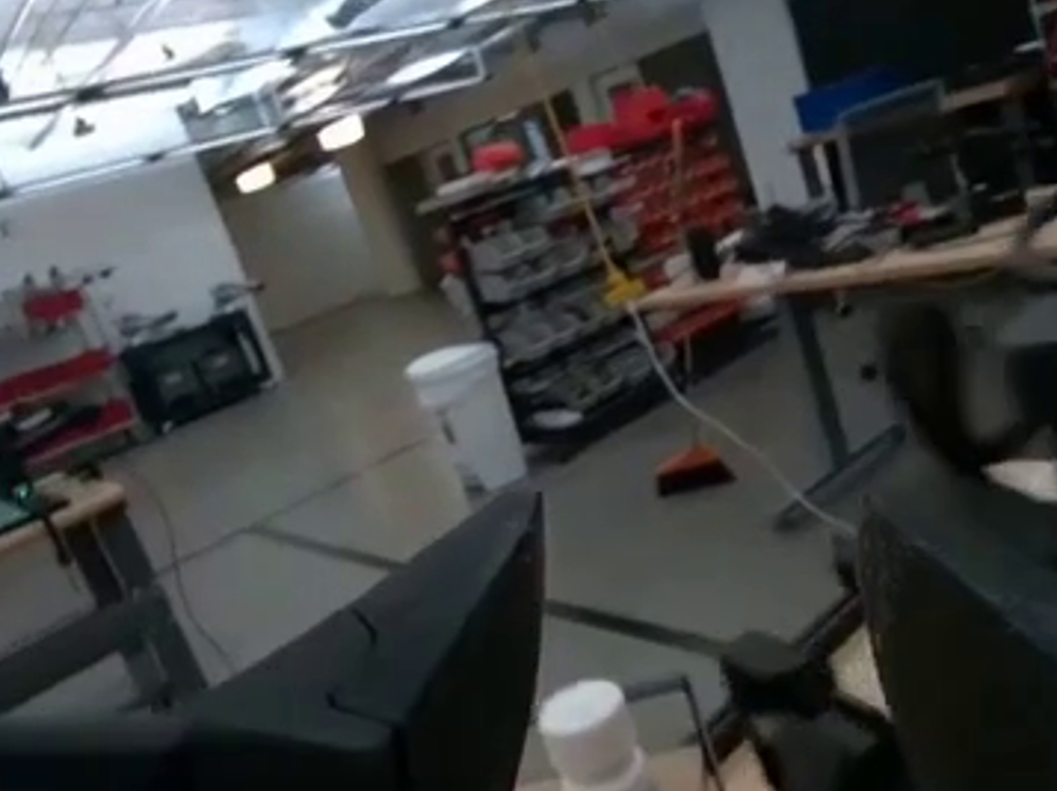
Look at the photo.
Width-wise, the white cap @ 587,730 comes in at 3cm.
